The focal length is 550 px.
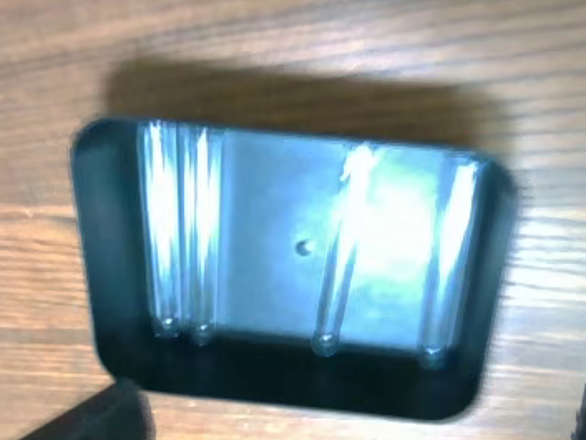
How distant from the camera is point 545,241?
0.831 feet

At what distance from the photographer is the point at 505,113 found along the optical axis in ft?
0.780

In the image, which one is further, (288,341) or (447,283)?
(288,341)

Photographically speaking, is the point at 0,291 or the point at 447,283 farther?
the point at 0,291

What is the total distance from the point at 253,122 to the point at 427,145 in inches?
3.19

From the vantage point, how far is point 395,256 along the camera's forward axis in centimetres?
26.6

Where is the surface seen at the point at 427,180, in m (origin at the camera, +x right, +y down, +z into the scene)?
(0.064, -0.019, 0.251)

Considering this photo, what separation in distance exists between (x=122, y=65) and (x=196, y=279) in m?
0.107

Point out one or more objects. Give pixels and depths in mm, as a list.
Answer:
- tray (281, 381): 269 mm

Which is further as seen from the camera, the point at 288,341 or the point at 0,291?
the point at 0,291

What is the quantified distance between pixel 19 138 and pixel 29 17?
5.7 cm

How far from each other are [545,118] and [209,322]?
0.196 metres

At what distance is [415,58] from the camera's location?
0.237 metres

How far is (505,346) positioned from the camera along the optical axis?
0.275 metres

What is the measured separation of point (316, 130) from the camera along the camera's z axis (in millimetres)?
254

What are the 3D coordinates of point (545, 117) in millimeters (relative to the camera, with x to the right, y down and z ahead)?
(114, -47, 235)

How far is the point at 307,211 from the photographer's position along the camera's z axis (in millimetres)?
267

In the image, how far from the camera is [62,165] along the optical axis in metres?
0.283
